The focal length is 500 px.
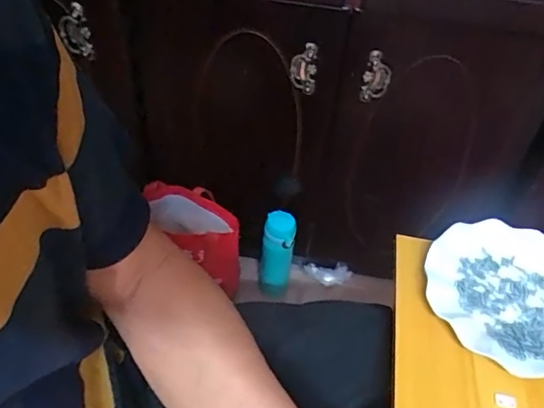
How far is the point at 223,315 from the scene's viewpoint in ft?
1.31

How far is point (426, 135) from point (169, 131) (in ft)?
1.66

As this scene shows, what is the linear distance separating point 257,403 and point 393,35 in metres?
0.56

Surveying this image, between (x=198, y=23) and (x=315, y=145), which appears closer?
(x=198, y=23)

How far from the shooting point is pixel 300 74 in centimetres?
77.3

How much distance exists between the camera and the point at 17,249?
26.2 cm

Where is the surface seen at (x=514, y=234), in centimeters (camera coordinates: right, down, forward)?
(28.1, 3.5, 57.2)

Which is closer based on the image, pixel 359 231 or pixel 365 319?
pixel 365 319

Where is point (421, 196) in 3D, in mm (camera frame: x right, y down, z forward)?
(287, -15, 950)

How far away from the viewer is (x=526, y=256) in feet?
1.84

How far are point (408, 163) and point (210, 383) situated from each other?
25.51 inches

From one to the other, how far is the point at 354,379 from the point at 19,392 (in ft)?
1.24

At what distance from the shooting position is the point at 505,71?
706 mm

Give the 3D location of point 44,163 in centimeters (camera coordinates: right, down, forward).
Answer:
(-12.2, -2.2, 26.8)

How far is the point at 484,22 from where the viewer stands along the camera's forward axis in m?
0.67

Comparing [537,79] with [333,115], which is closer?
[537,79]

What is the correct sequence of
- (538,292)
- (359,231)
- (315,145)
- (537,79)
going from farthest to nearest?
(359,231), (315,145), (537,79), (538,292)

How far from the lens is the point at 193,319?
39.1 centimetres

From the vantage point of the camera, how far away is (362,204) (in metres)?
1.01

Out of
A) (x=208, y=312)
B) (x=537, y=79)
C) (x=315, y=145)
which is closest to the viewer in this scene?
(x=208, y=312)

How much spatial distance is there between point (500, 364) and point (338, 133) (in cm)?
51.8

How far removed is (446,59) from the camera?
0.72m

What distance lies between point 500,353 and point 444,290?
0.252 ft
